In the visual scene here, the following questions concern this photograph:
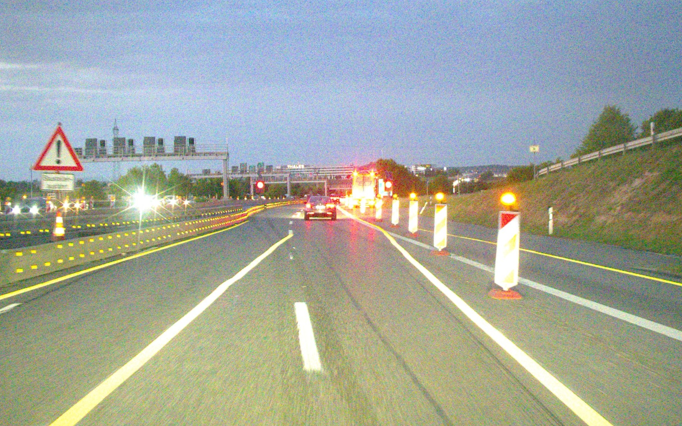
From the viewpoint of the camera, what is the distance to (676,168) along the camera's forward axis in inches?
1802

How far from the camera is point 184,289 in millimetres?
19072

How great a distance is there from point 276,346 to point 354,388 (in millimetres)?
2591

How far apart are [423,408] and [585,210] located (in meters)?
45.1

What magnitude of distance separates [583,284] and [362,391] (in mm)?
11639

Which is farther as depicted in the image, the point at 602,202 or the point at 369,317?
the point at 602,202

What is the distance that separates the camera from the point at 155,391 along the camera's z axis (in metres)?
9.36

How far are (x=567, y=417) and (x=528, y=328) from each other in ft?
18.1

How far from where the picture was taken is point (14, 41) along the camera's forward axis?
27.0 m

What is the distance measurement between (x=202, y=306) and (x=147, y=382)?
6.48 meters

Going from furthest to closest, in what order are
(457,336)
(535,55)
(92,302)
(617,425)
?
(535,55), (92,302), (457,336), (617,425)

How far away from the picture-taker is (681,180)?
43.9 meters

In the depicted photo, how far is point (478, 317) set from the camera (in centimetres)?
1485

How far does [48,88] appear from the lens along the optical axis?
2732 centimetres

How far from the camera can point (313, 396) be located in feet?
29.9

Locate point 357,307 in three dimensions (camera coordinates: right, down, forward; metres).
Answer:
(0.22, 1.23, 16.20)

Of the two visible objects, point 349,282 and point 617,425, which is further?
point 349,282

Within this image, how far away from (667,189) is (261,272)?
25317 millimetres

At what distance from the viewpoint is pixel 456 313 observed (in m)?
15.4

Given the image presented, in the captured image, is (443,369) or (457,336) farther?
(457,336)

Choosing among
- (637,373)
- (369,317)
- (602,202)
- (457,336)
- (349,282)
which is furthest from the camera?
(602,202)

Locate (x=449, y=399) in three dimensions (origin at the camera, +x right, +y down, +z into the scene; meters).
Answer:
(0.80, 1.37, 9.18)

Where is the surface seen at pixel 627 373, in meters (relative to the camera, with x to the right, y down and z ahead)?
(2.41, 1.34, 10.42)
